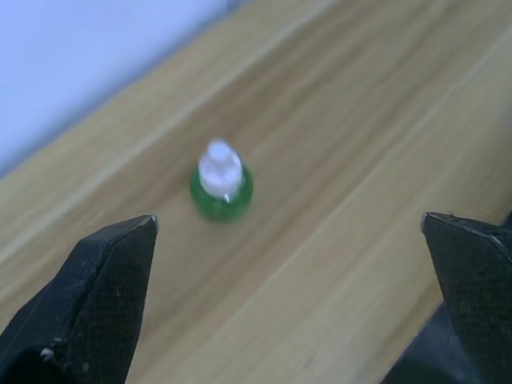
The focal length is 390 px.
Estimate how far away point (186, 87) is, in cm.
35.6
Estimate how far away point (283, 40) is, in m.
0.381
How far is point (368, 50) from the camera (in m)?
0.382
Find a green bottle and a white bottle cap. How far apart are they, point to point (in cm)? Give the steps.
Green bottle: pixel (222, 187), depth ≈ 28.6 cm
White bottle cap: pixel (219, 164), depth ≈ 26.9 cm
Offset in the image plane ≈ 1.5 cm
Depth offset = 28.6 - 26.9 = 1.7 cm
Straight-line distance = √(offset in the image plane² + depth offset²) = √(1.5² + 1.7²) = 2.3 cm
